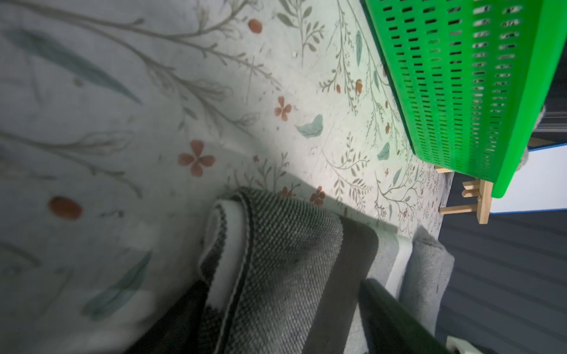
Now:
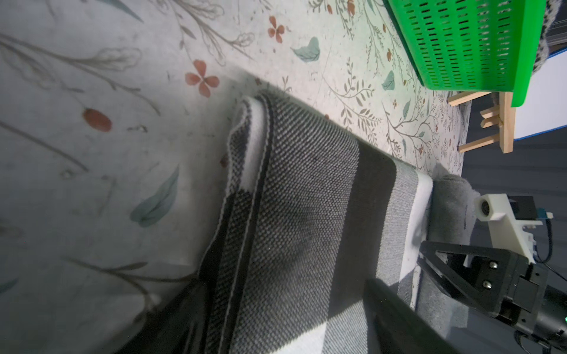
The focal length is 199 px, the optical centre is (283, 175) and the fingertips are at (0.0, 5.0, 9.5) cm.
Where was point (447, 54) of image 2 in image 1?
[440, 139]
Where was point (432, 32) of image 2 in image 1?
[429, 119]
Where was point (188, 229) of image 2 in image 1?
[149, 317]
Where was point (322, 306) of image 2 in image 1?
out of view
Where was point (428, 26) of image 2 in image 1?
[426, 113]
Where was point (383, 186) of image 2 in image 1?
[363, 262]
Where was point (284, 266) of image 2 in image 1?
out of view
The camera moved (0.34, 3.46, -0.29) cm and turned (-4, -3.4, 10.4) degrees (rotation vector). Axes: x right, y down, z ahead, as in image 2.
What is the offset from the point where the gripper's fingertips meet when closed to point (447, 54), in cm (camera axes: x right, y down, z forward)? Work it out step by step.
In image 1: (440, 139)
Lens distortion: small, but non-square pixels can throw off triangulation
Estimated depth: about 20.9 cm
Right of the camera: about 17.3 cm
Down from the camera: about -12.0 cm
From the fingertips = (right, down, depth) - fingertips = (17.3, -12.0, 20.9) - (0.0, 5.0, 9.5) = (17.3, -17.0, 11.4) cm
Between the fingers? no
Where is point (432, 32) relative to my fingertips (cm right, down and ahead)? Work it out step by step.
In image 1: (429, 119)
Lens distortion: small, but non-square pixels can throw off triangulation
Estimated depth: about 19.3 cm
Right of the camera: about 14.5 cm
Down from the camera: about -13.0 cm
From the fingertips = (right, down, depth) - fingertips = (14.5, -13.0, 19.3) - (0.0, 5.0, 9.5) = (14.5, -18.0, 9.8) cm
Between the fingers? no
